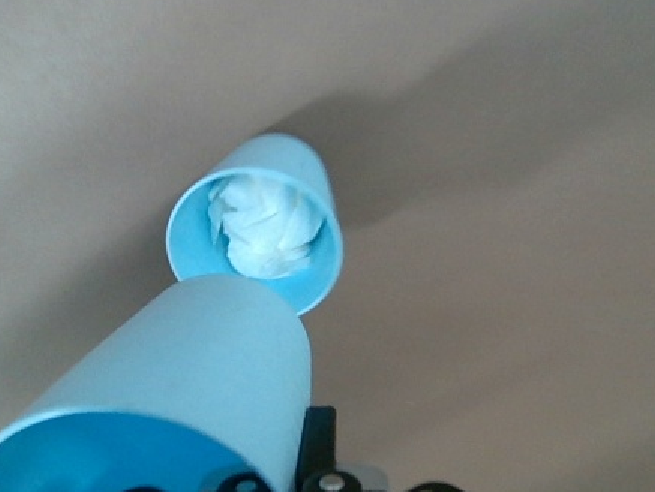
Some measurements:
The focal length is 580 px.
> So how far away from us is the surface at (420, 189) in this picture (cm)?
Around 32.4 centimeters
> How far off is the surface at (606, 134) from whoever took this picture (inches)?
Around 12.0 inches
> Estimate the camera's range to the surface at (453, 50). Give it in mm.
Around 286 millimeters
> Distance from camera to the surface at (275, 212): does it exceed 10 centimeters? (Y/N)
Y
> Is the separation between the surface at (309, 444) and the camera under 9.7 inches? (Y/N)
Y
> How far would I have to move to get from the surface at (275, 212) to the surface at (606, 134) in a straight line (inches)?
Around 7.2 inches
